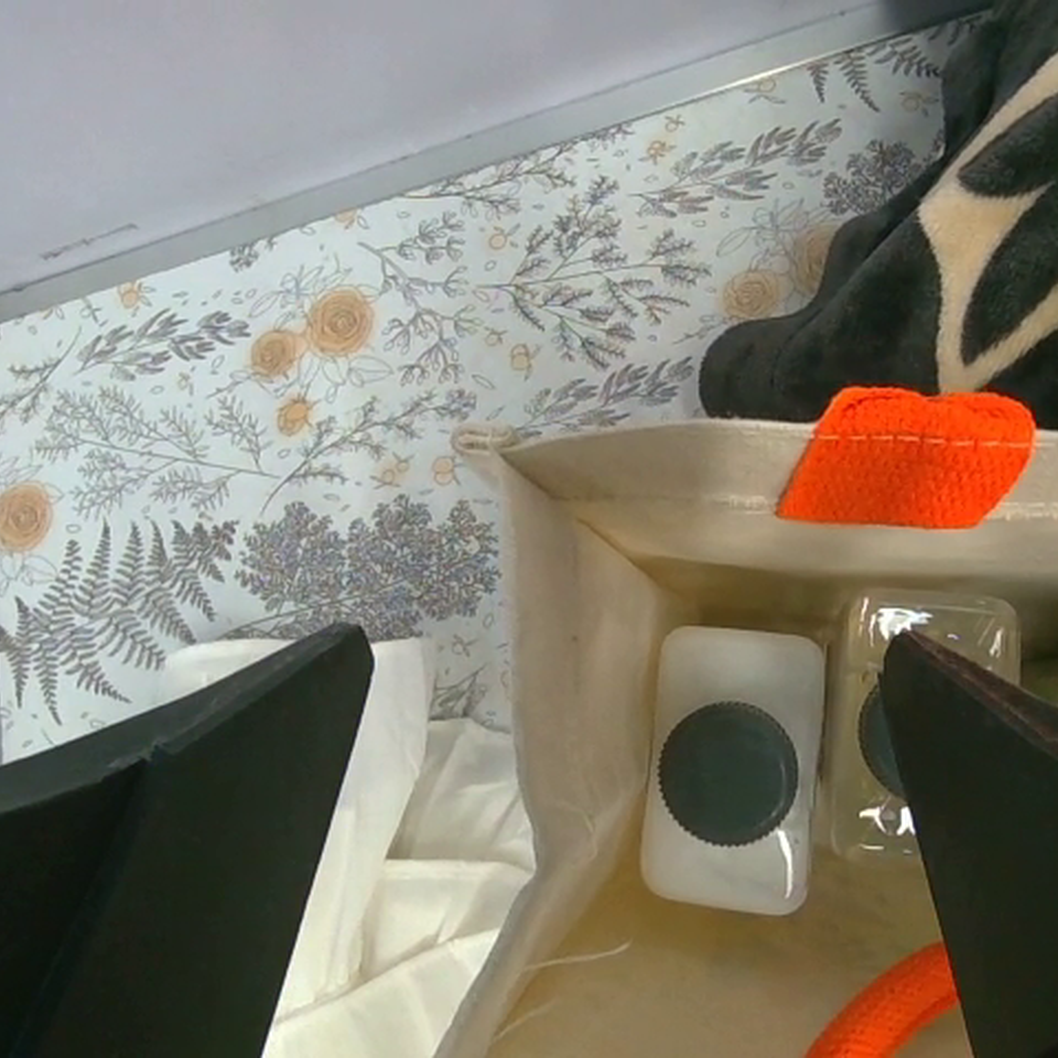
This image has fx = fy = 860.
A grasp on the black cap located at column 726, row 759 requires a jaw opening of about 3.4 cm.
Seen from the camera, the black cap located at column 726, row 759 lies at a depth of 21.5 cm.
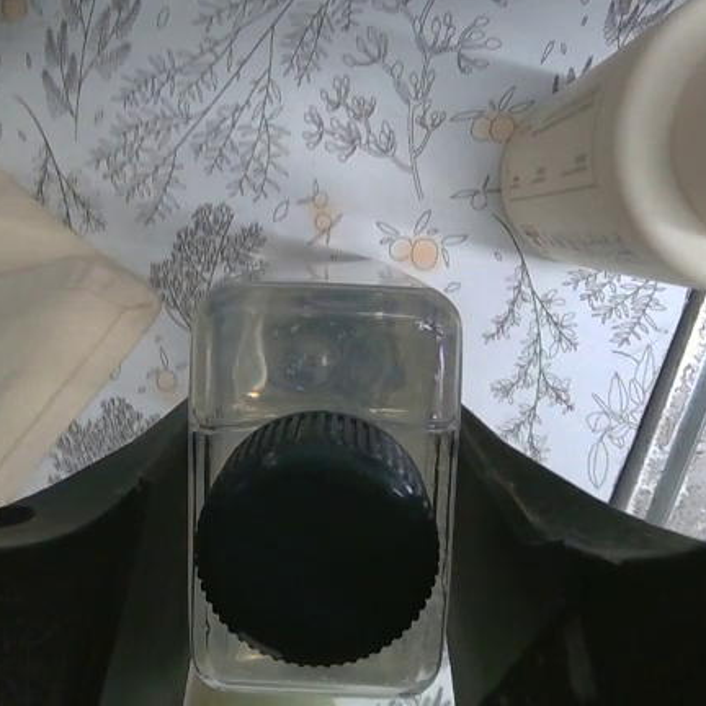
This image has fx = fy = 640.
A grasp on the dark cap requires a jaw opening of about 3.4 cm.
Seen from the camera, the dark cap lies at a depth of 9.0 cm.
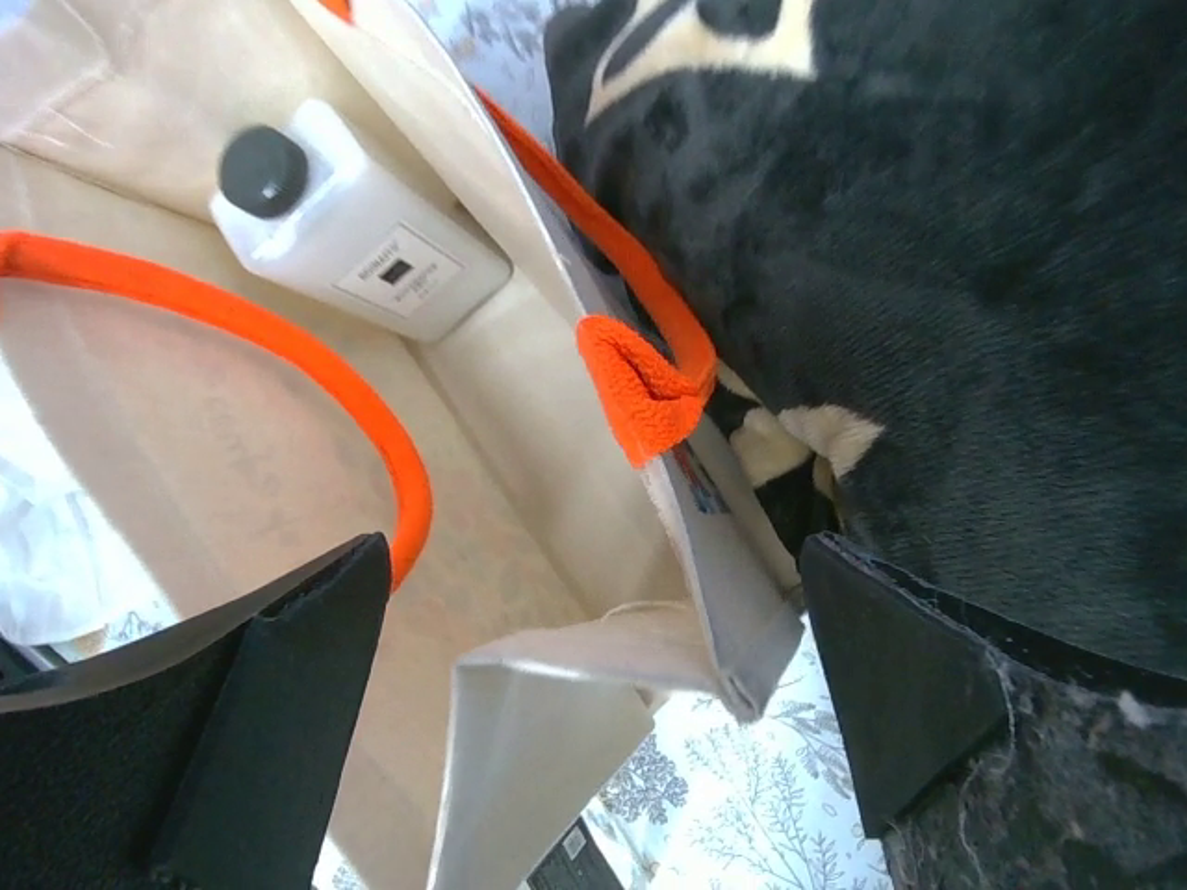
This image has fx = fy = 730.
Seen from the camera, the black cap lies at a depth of 29.3 cm.
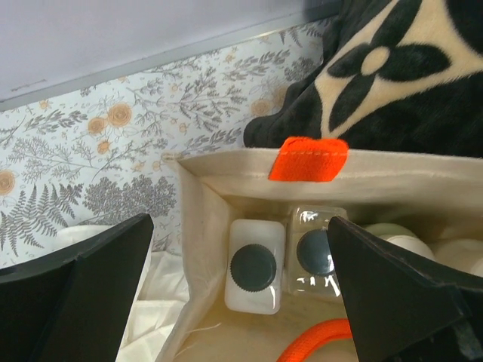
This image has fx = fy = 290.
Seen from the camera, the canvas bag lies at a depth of 17.6 cm.
